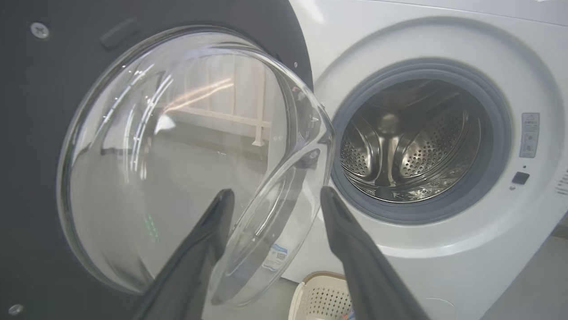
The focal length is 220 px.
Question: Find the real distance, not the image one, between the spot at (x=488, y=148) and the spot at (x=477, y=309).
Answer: 0.377 meters.

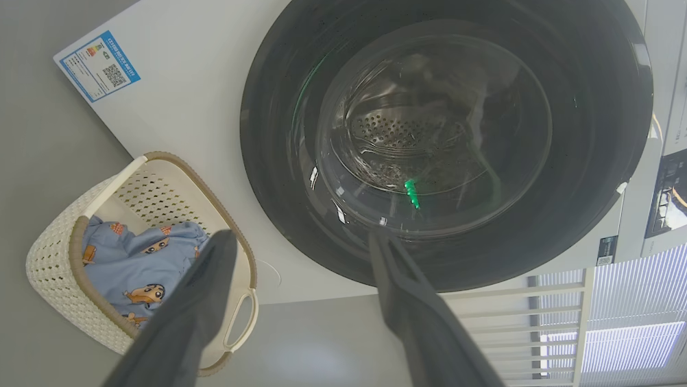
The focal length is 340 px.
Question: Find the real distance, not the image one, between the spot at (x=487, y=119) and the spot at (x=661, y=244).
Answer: 0.349 meters.

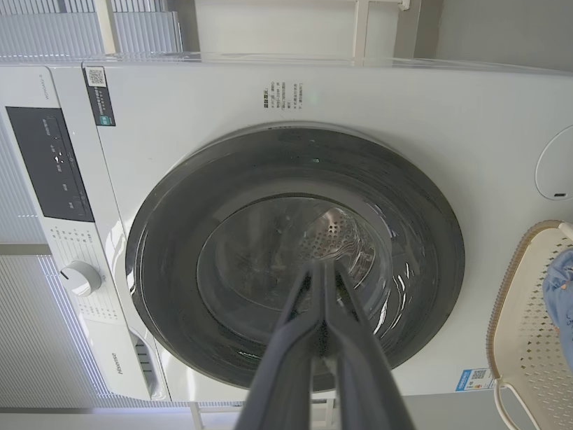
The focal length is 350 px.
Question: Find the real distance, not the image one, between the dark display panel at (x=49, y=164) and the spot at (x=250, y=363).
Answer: 0.411 meters.

